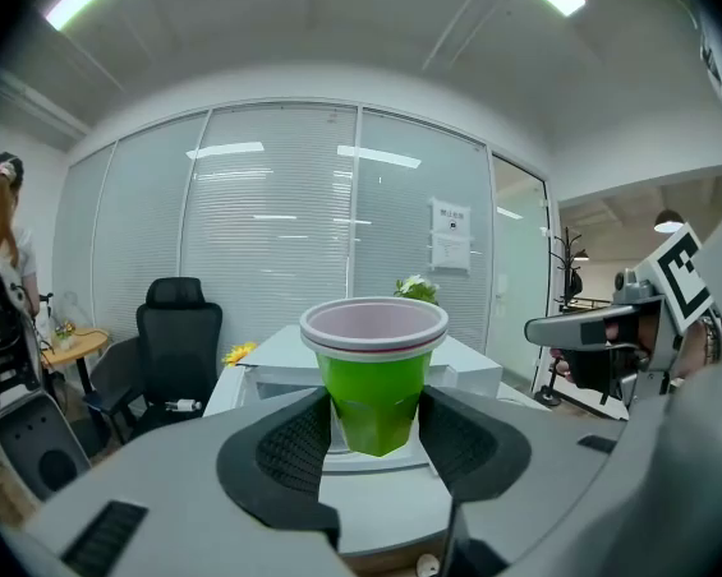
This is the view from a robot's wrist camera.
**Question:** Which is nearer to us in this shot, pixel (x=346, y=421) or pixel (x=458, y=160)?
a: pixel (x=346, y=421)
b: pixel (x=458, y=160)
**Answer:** a: pixel (x=346, y=421)

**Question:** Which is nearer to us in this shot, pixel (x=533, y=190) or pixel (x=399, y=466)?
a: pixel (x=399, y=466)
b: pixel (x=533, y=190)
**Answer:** a: pixel (x=399, y=466)

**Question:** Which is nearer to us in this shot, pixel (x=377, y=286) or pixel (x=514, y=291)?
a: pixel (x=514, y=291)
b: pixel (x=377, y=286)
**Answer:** b: pixel (x=377, y=286)

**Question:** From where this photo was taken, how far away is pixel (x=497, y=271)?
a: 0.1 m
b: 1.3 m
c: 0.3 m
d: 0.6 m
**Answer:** b: 1.3 m

